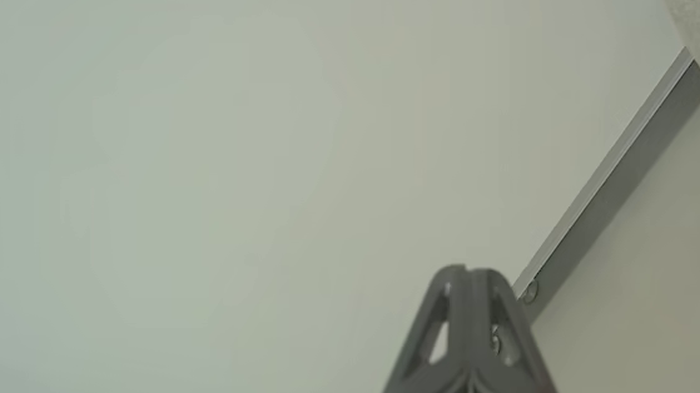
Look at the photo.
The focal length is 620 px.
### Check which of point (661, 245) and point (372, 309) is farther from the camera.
point (372, 309)

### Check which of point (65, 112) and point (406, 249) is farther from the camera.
point (406, 249)

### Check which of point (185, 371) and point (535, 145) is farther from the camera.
point (185, 371)

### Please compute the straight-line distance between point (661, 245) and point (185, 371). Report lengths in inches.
23.5

